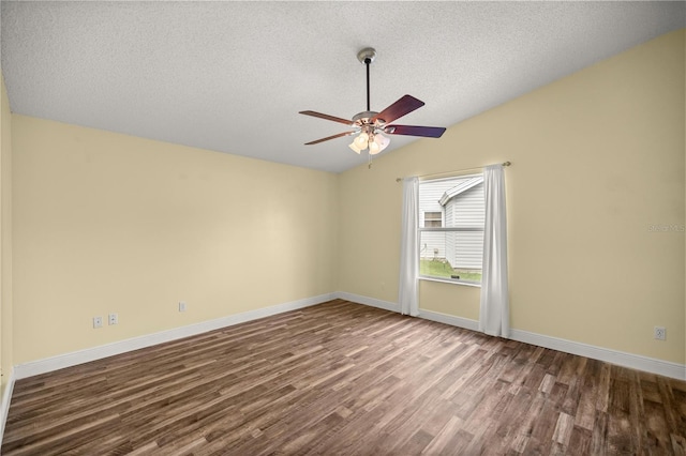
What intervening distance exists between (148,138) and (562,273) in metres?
5.16

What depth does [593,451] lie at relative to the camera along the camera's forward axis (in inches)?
73.6

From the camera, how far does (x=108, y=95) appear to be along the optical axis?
265 cm

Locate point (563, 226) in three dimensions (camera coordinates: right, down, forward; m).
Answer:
(2.56, -0.02, 3.44)

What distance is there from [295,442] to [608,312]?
340 centimetres

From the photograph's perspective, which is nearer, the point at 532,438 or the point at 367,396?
the point at 532,438

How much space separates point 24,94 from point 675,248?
5996mm

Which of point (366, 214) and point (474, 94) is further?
point (366, 214)

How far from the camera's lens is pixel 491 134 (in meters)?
3.96

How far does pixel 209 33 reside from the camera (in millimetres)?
2086

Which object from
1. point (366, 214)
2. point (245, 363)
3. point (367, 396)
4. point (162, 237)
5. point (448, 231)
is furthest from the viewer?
point (366, 214)

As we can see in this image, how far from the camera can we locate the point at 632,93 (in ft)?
9.91

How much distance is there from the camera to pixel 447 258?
14.9 ft

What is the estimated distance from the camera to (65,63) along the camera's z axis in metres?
2.18

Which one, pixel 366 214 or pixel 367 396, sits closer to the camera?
pixel 367 396

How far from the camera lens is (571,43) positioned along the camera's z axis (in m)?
2.77

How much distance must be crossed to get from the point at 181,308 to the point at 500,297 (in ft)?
13.5

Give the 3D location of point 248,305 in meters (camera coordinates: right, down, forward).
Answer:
(-1.46, 1.20, 4.57)

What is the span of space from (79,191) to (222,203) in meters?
1.56

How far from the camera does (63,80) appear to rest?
238 centimetres

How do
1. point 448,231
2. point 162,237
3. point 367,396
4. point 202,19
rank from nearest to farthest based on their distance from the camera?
point 202,19 < point 367,396 < point 162,237 < point 448,231

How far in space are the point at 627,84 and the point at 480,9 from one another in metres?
2.08

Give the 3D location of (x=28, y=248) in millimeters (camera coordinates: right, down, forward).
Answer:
(-3002, 199, 2822)
